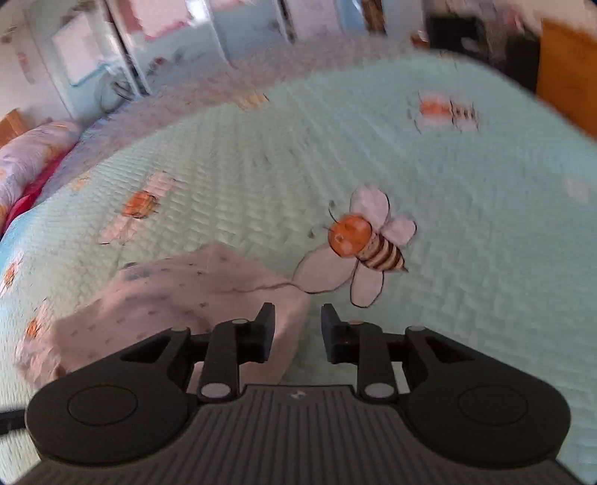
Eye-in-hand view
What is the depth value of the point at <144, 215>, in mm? The camera is 411 mm from the point at <144, 215>.
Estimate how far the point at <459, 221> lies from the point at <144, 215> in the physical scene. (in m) About 0.451 m, straight-line.
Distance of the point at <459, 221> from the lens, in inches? Its depth is about 10.1 in.
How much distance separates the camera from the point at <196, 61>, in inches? The point at <196, 61> sits about 68.4 in away.
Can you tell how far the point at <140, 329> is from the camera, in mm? 156 mm from the camera.
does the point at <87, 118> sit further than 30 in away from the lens yes
